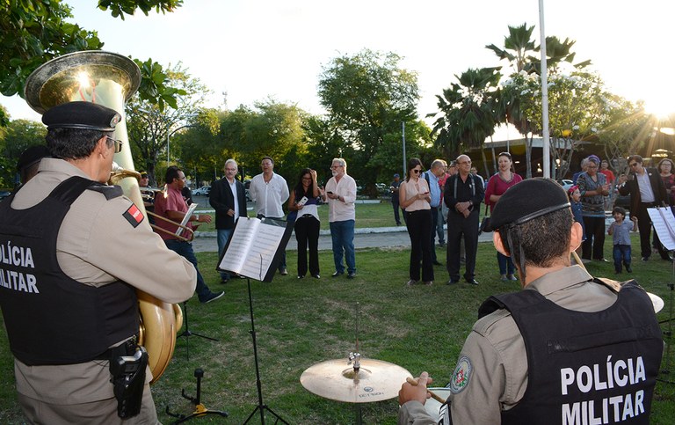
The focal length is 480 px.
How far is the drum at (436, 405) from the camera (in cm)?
229.7
